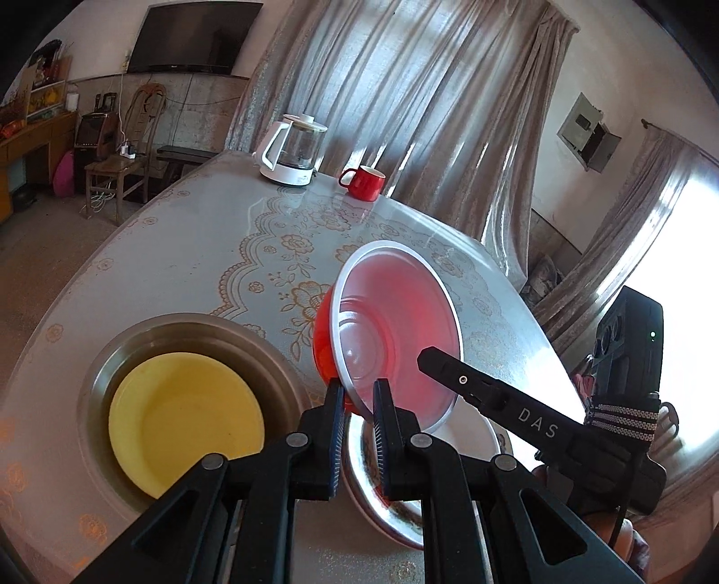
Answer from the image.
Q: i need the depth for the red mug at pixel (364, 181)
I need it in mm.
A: 699 millimeters.
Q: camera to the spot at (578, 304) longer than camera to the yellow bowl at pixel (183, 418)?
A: Yes.
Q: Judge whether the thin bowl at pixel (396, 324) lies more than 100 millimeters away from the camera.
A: Yes.
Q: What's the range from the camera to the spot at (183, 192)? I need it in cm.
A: 41.9 centimeters.
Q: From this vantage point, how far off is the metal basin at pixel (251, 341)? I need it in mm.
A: 213 millimeters.
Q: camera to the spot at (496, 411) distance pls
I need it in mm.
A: 115 millimeters.
